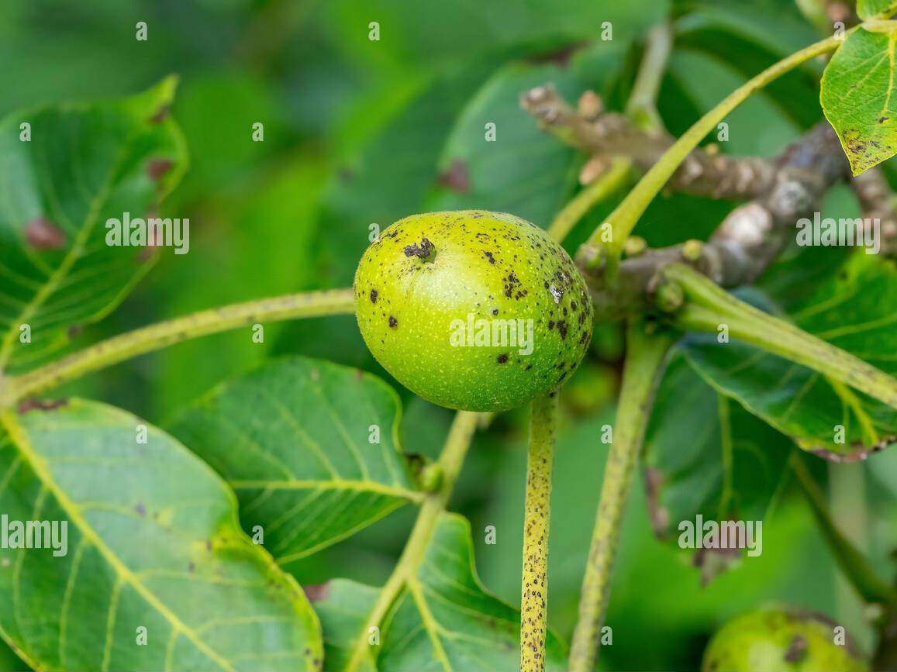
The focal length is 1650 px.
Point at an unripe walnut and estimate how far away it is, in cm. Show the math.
Pixel: (474, 308)
Edges: (357, 277), (588, 339)
Span in pixels = sqrt((588 - 357)^2 + (339 - 277)^2) = 239 px
Actual span ≈ 4.2 cm
Distance from the camera = focal length * actual span / span in pixels = 1650 * 4.2 / 239 = 29.0 cm
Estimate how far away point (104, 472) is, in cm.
36.0
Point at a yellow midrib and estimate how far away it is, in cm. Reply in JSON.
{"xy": [98, 542], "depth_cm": 35.3}
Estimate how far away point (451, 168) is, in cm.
43.5
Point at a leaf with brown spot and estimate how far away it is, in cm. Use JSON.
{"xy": [881, 94], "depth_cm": 30.8}
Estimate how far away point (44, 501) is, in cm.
35.8
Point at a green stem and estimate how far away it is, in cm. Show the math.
Pixel: (616, 485)
Edges: (577, 670), (650, 328)
Span in pixels = sqrt((650 - 577)^2 + (670 - 328)^2) = 350 px
Actual span ≈ 7.2 cm
Distance from the camera = focal length * actual span / span in pixels = 1650 * 7.2 / 350 = 33.9 cm
